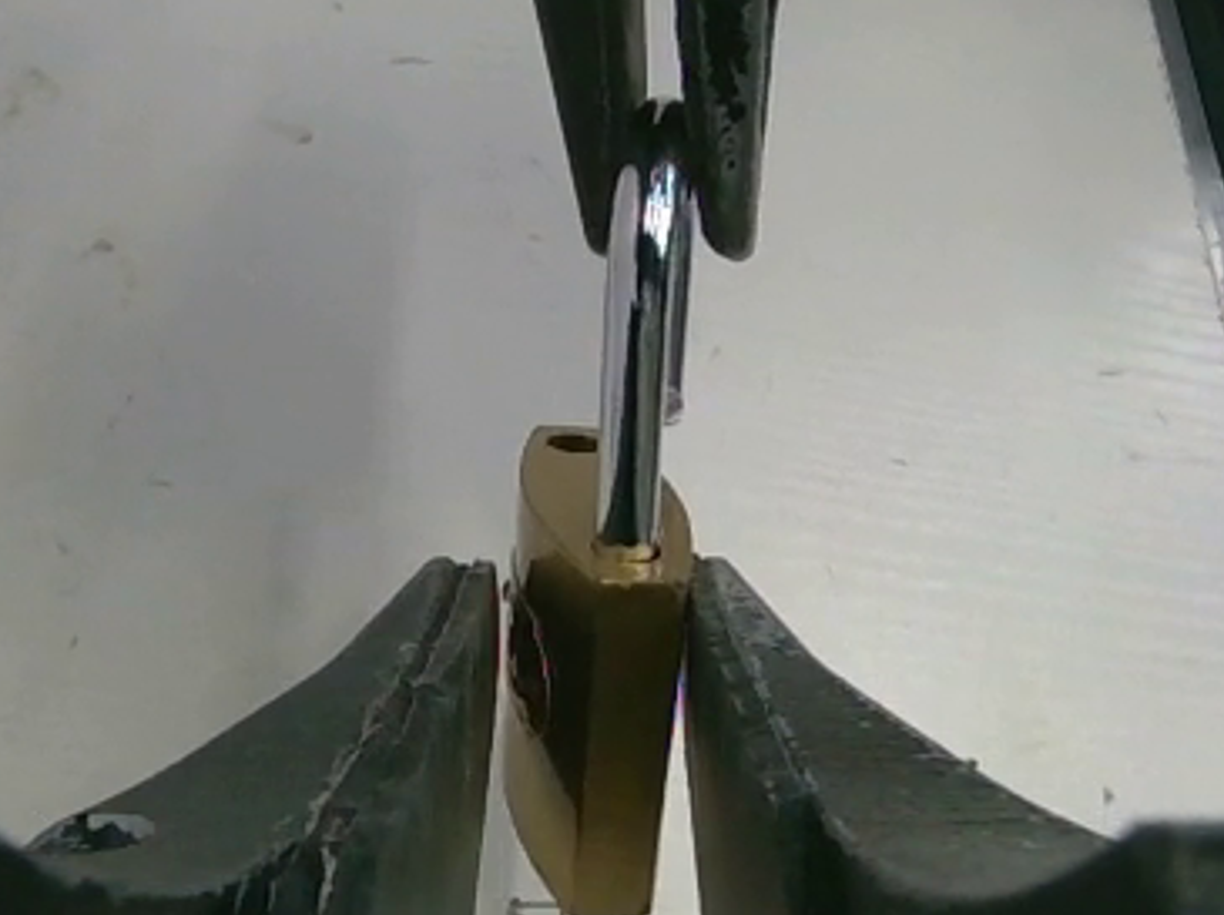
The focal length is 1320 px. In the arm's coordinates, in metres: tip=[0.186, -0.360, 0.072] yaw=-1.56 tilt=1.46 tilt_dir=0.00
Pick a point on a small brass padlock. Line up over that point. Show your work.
Small brass padlock: at (601, 571)
Going straight down, the gripper lands at: (586, 591)
Gap right in the image ≈ -0.001 m
Gap up in the image ≈ -0.007 m
Image right, in the arm's axes = (cos(yaw), sin(yaw)) = (cos(-1.56), sin(-1.56)) = (0.011, -1.000)
Image up, in the arm's axes = (-sin(yaw), cos(yaw)) = (1.000, 0.011)
Move = gap right × image right + gap up × image up = -0.001 × (0.011, -1.000) + (-0.007) × (1.000, 0.011) = (-0.007, 0.001) m
Target = tip + move = (0.186, -0.360) + (-0.007, 0.001) = (0.179, -0.359) m
Length of the move = √((-0.007)² + 0.001²) = 0.007 m
Lined up already (within 0.02 m)? 0.007 < 0.02, so yes
